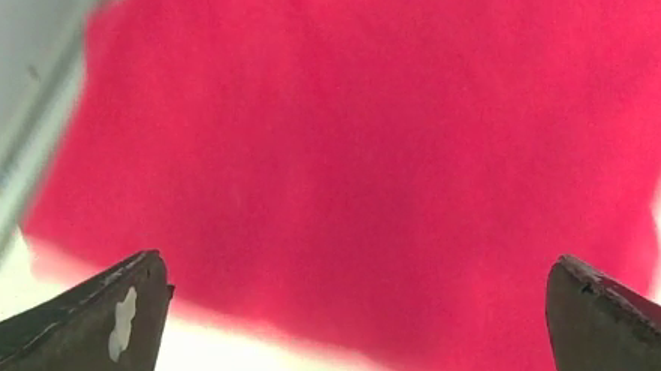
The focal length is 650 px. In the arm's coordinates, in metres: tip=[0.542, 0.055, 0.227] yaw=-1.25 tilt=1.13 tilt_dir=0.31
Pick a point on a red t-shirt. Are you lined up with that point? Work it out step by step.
Red t-shirt: at (394, 113)
Spot straight below the gripper: (340, 305)
Offset right in the image ≈ 0.020 m
Offset up in the image ≈ 0.074 m
Image right, in the arm's axes = (cos(yaw), sin(yaw)) = (cos(-1.25), sin(-1.25)) = (0.315, -0.949)
Image up, in the arm's axes = (-sin(yaw), cos(yaw)) = (0.949, 0.315)
Move = offset right · image right + offset up · image up = 0.020 · (0.315, -0.949) + 0.074 · (0.949, 0.315) = (0.077, 0.004) m
Target = tip + move = (0.542, 0.055) + (0.077, 0.004) = (0.619, 0.059) m
Distance to move = √(0.077² + 0.004²) = 0.077 m
Lined up (within 0.02 m)? 0.077 ≥ 0.02, so no
